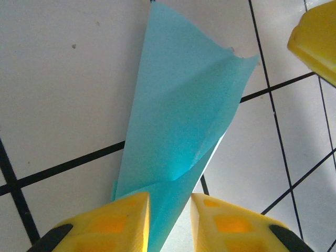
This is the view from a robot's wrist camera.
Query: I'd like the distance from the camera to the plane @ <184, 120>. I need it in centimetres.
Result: approx. 13.6 centimetres
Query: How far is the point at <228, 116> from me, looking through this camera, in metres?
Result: approx. 0.160 metres
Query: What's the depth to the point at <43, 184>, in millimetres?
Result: approx. 97 millimetres
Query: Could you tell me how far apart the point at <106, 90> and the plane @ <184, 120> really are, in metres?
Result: approx. 0.052 metres
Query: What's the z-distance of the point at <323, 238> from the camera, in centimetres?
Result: approx. 23.3 centimetres
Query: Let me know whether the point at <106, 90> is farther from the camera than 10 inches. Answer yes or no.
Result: no
